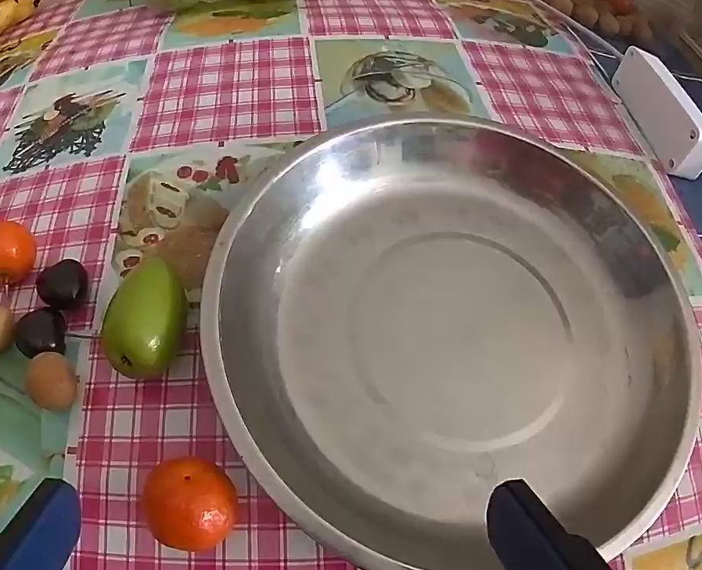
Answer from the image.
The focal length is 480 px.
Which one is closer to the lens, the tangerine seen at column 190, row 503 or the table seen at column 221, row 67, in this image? tangerine
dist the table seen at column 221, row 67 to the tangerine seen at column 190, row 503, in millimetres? 298
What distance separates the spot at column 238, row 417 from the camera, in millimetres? 160
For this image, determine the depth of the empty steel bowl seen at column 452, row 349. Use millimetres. 216
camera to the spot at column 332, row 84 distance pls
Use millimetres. 313
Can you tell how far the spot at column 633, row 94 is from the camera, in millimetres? 329
